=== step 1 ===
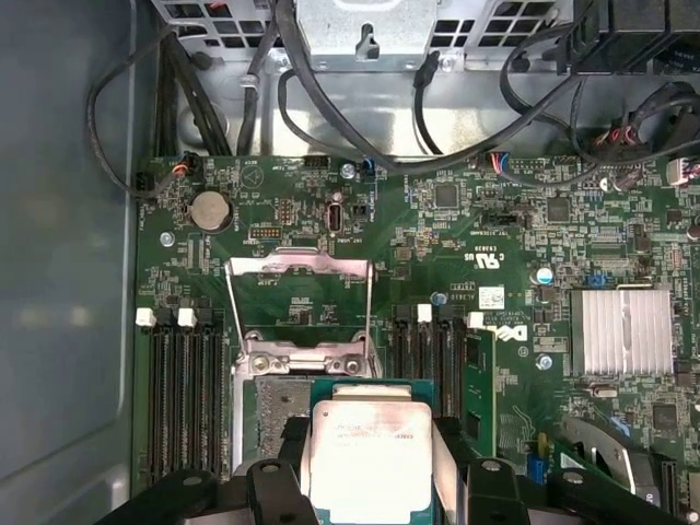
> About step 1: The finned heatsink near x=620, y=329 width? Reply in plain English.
To fit around the finned heatsink near x=620, y=329, the fingers should spread 4.6 centimeters.
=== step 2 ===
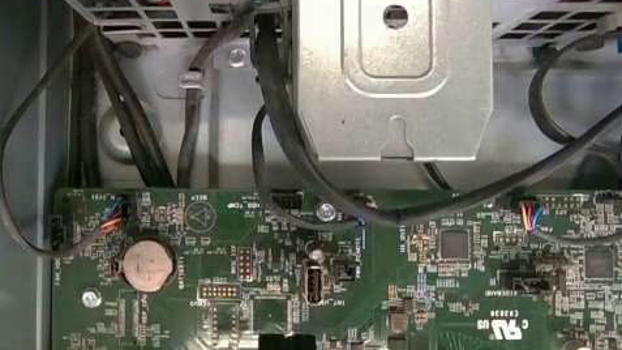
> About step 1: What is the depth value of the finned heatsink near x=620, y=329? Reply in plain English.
Looking through the camera, the finned heatsink near x=620, y=329 is about 21.0 centimeters away.
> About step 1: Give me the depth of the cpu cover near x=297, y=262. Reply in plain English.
From the lens, the cpu cover near x=297, y=262 is about 22.1 centimeters away.
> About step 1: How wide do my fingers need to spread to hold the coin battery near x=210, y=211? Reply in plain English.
The real-world width of the coin battery near x=210, y=211 is close to 2.1 centimeters.
